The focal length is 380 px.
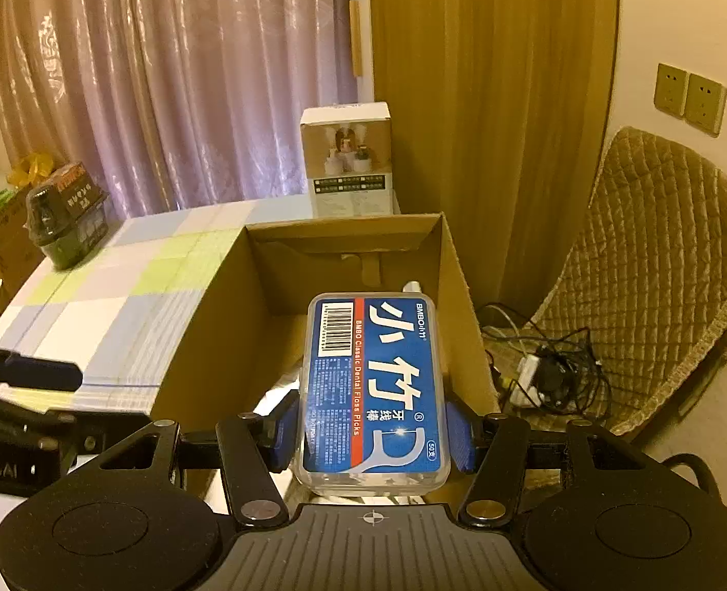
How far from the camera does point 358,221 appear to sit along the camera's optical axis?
0.381 m

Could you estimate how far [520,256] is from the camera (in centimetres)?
86.8

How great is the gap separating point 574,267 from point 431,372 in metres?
0.756

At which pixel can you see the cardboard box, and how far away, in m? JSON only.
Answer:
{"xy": [459, 281], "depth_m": 0.303}

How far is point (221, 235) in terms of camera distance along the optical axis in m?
0.643

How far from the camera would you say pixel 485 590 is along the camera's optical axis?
0.038 meters

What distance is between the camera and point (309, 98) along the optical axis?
1.349 m

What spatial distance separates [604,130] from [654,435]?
2.103 ft

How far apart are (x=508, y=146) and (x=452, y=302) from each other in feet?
1.666

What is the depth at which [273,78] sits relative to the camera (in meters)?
1.293

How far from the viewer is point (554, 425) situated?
2.128ft

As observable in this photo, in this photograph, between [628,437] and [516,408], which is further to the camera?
[516,408]

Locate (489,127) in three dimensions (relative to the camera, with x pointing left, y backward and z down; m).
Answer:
(-0.241, -0.666, -0.326)

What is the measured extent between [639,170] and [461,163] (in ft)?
1.148

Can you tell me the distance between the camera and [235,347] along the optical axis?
0.357 meters

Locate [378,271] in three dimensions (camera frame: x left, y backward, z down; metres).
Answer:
(-0.016, -0.416, -0.026)

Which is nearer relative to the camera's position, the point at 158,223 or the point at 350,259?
the point at 350,259

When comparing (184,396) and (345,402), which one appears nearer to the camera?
(345,402)
